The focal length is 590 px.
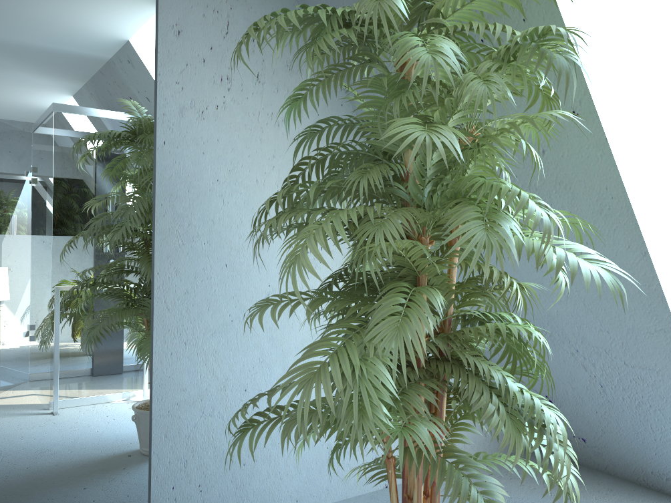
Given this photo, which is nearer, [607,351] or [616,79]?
[616,79]

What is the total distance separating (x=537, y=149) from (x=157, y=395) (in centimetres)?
166

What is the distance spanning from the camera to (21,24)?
1.96 m

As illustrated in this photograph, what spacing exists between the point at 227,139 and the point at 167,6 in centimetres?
53

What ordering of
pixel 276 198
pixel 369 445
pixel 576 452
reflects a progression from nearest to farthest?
pixel 276 198 → pixel 369 445 → pixel 576 452

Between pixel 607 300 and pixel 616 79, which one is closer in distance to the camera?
pixel 616 79

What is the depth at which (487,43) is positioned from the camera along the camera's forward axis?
78.8 inches

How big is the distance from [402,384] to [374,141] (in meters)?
0.61

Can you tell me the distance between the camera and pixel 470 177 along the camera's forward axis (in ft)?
4.19

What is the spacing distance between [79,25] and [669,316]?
92.7 inches

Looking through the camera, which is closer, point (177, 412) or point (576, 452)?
point (177, 412)

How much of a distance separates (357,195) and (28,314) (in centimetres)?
124

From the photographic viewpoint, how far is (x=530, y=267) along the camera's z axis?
254cm

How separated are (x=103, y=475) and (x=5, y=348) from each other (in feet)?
1.90

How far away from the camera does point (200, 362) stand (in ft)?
7.61

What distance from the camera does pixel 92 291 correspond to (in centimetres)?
210

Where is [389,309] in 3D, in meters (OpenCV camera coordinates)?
(0.12, 0.13, 1.28)

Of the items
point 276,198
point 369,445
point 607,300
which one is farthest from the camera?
point 369,445

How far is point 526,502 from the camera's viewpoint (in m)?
2.73

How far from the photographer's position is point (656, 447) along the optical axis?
8.80ft

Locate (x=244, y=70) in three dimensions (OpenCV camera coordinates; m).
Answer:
(-0.37, -0.74, 2.41)

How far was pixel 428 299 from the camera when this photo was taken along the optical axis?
1.52m

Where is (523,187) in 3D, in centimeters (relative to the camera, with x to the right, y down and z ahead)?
(72, -25, 228)
